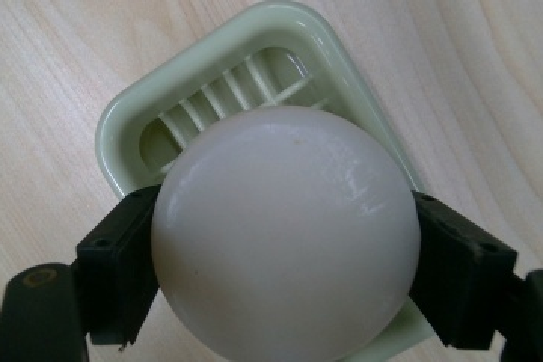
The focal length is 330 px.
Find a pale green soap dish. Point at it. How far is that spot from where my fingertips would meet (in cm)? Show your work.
Where the fingertips would meet: at (269, 199), depth ≈ 11.2 cm
Pale green soap dish: at (272, 59), depth ≈ 12.2 cm
Ahead = object depth − fingertip depth = 12.2 − 11.2 = 1.0 cm
Right of the fingertips ≈ 0.2 cm
Down from the fingertips ≈ -5.2 cm
Distance = √(ahead² + right² + down²) = √(1.0² + 0.2² + (-5.2)²) = 5.3 cm
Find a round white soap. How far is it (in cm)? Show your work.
Position in the image: (285, 234)
Edge pixels: (153, 234), (418, 234)
Size in the image = 418 − 153 = 265 px
True size ≈ 6.2 cm
Distance from the camera = focal length × true size / size in the image = 330 × 6.2 / 265 = 7.7 cm
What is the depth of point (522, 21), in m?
0.12
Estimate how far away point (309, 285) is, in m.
0.07
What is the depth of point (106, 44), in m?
0.13
